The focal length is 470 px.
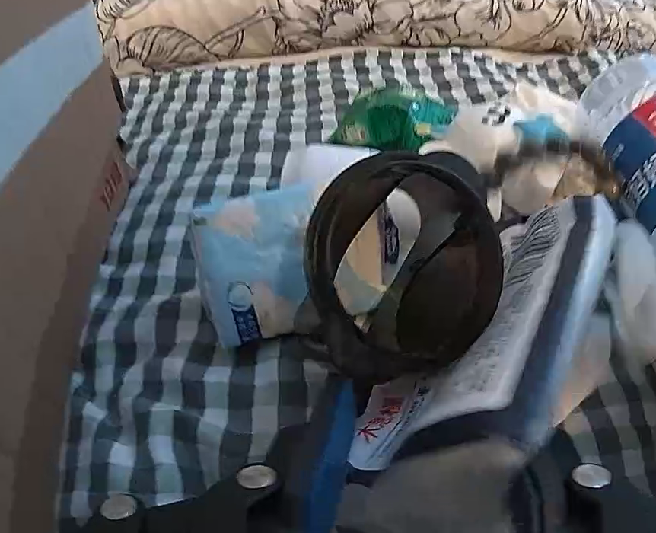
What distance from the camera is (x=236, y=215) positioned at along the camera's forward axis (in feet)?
0.544

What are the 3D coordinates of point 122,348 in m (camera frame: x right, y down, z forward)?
(-0.085, 0.032, 0.178)

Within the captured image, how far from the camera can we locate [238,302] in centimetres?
16.7

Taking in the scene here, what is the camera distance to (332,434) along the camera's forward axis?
90 millimetres

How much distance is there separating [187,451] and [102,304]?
90mm

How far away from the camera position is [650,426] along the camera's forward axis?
0.449 ft

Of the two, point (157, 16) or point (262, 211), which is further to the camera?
point (157, 16)

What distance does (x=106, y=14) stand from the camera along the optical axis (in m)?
0.350

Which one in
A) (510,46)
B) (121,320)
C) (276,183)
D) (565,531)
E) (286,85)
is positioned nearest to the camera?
(565,531)

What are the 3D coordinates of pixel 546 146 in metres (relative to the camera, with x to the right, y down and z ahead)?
(0.095, -0.054, 0.186)

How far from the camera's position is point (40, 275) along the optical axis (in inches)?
5.52

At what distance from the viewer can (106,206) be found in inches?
8.25

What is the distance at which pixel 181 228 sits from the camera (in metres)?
0.222

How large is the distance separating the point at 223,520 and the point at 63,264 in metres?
0.130

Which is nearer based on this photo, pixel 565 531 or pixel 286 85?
pixel 565 531

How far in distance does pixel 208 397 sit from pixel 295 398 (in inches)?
1.25

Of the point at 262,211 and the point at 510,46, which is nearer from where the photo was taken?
the point at 262,211

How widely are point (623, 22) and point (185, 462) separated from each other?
45.8 cm

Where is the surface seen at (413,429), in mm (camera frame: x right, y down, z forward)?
(17, 35, 94)

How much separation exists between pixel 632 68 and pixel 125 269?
0.852 ft

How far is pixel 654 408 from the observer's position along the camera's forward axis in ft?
0.463

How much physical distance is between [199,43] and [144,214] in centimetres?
19.8

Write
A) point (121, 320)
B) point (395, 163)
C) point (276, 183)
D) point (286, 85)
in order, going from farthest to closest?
point (286, 85)
point (276, 183)
point (121, 320)
point (395, 163)
